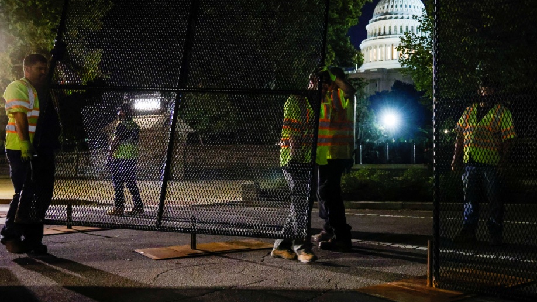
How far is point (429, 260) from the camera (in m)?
5.176
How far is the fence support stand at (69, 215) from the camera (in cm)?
659.4
